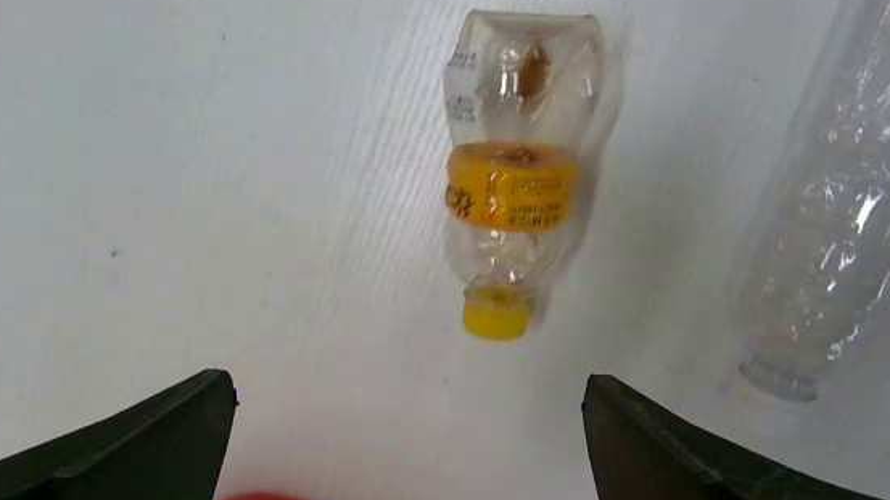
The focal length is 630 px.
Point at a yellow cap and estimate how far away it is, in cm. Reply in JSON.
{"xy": [498, 311], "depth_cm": 29.9}
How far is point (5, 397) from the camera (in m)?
0.47
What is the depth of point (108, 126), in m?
0.38
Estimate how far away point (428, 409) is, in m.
0.36
